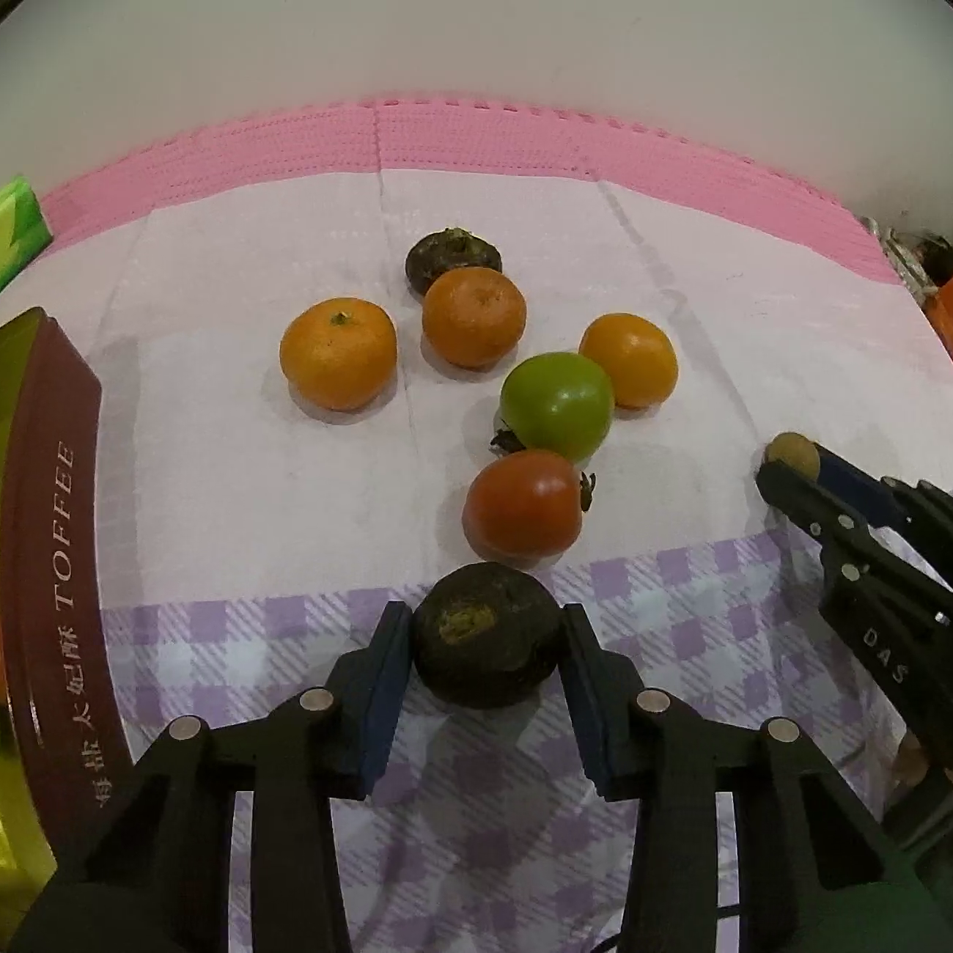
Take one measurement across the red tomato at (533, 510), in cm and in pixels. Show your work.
Actual size ~ 3.4 cm
Edges: (462, 510), (582, 510)
Size in pixels = 582 - 462 = 120 px
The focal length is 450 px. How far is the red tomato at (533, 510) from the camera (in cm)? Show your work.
Distance = focal length * actual size / size in pixels = 450 * 3.4 / 120 = 12.8 cm
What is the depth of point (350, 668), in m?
0.09
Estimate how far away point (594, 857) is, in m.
0.10
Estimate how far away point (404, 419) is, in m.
0.15
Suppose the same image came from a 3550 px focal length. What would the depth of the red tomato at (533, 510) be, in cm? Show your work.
Distance = focal length * actual size / size in pixels = 3550 * 3.4 / 120 = 100.6 cm
